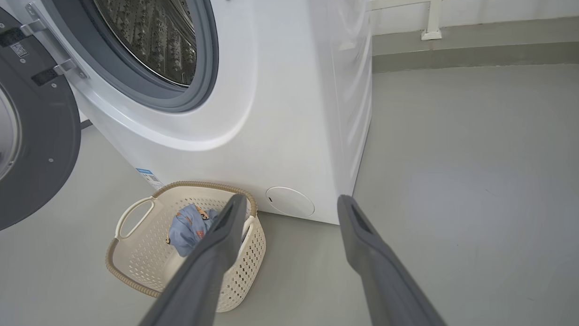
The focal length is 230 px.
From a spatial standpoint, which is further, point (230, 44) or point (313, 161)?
point (313, 161)

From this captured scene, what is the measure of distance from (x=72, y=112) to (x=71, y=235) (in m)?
0.482

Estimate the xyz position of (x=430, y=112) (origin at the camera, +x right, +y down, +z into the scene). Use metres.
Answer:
(0.411, -0.147, 0.681)

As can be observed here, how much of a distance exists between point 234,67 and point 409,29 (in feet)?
3.024

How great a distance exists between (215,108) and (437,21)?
2.887ft

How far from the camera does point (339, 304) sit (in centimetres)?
38.4

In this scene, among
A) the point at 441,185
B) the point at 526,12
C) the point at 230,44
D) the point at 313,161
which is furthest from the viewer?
the point at 526,12

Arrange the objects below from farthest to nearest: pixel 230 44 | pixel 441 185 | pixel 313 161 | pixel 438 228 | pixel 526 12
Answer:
pixel 526 12 → pixel 441 185 → pixel 438 228 → pixel 313 161 → pixel 230 44

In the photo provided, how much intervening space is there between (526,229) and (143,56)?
30.82 inches

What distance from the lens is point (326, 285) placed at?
1.347 ft

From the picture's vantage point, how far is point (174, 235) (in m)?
0.426

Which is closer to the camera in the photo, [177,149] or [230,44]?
[230,44]

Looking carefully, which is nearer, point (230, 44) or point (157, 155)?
point (230, 44)

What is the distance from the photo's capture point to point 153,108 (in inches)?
17.06

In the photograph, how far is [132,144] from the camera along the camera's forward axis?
0.518 metres

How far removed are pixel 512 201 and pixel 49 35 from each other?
880 mm

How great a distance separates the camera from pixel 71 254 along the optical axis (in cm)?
62.0

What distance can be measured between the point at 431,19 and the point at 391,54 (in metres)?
0.173

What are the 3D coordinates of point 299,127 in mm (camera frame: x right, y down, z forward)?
(13, -47, 312)

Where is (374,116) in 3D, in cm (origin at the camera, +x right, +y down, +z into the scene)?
(26.4, -14.5, 73.0)

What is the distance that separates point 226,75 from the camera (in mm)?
317

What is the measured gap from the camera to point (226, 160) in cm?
43.4

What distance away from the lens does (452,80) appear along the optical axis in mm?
772
